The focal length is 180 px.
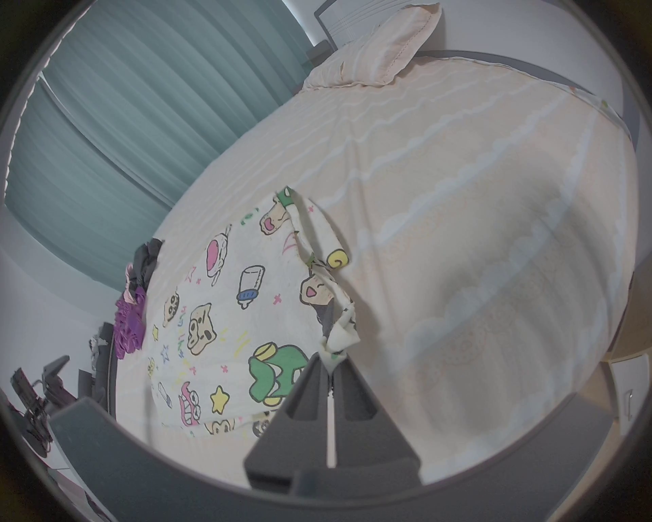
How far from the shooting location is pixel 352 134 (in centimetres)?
22.2

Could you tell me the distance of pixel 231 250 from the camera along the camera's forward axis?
0.506 ft

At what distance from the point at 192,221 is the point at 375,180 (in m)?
0.524

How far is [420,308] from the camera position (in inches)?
3.69

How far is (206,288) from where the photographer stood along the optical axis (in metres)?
0.147

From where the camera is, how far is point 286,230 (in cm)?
13.9

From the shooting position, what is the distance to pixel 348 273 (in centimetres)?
12.6

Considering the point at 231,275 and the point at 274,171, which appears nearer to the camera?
the point at 231,275

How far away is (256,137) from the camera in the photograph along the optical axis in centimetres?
59.2

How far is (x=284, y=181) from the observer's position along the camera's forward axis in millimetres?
246

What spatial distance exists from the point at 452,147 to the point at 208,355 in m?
0.291

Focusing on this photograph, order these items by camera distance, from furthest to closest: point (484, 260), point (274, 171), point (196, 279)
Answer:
point (274, 171)
point (196, 279)
point (484, 260)

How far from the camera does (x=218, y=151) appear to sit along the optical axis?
1.123 m

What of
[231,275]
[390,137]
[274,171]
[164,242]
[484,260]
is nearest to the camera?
[484,260]

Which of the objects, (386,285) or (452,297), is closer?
(452,297)

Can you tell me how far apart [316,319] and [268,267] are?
5.7 cm

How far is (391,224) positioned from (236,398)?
16.6 centimetres

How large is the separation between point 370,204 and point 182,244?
49.2 centimetres

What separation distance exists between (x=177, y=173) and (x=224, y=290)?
164.9 centimetres

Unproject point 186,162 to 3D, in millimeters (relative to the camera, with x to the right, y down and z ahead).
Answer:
(-1117, -786, 1064)

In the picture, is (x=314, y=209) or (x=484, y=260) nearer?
(x=484, y=260)

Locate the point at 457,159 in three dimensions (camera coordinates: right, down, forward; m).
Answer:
(0.123, -0.094, 0.125)

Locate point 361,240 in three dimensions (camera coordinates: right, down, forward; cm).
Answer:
(2.8, -1.6, 13.3)
